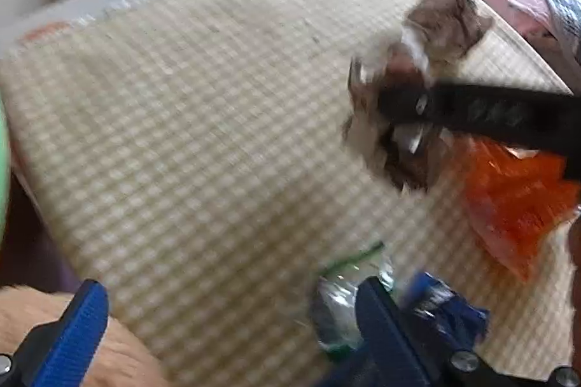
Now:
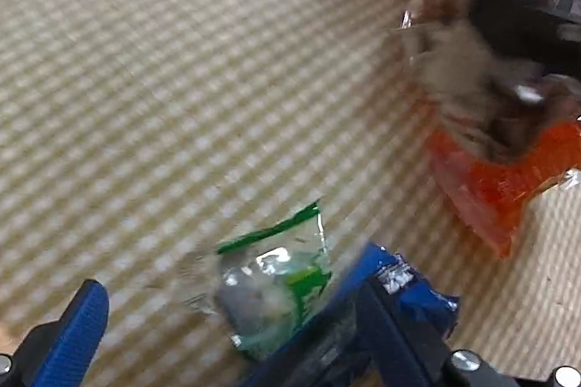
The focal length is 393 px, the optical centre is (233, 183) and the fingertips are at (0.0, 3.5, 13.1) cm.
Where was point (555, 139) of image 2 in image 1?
[561, 186]
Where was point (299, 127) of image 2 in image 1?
[363, 184]
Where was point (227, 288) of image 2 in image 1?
[314, 306]
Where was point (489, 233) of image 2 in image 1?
[511, 262]
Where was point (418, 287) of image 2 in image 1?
[457, 302]
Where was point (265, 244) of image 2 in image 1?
[339, 272]
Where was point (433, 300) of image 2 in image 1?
[469, 311]
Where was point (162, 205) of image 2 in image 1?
[263, 243]
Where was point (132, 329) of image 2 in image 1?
[242, 338]
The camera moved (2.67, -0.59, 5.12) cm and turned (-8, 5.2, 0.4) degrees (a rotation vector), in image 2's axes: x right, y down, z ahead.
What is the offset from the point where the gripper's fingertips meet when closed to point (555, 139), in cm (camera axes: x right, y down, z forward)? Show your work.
In image 1: (561, 186)
Lens distortion: too large to triangulate
Depth by eye ≈ 16.9 cm
Right of the camera ≈ 18.6 cm
Down from the camera ≈ -2.6 cm
Offset = (right, down, depth) - fingertips = (18.6, -2.6, 16.9) - (0.0, 3.5, 13.1) = (18.6, -6.1, 3.8) cm
If I closed now, would that point be between the fingertips? no
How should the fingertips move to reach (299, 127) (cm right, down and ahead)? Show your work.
In image 1: (363, 184)
Lens distortion: too large to triangulate
Depth by eye ≈ 18.8 cm
Right of the camera = (x - centre x) × depth / focal length = (299 - 233) × 18.8 / 393 = 3.2 cm
Down from the camera = (y - centre y) × depth / focal length = (127 - 183) × 18.8 / 393 = -2.7 cm
Offset = (right, down, depth) - fingertips = (3.2, -2.7, 18.8) - (0.0, 3.5, 13.1) = (3.2, -6.2, 5.7) cm
If I closed now, would that point be between the fingertips? no
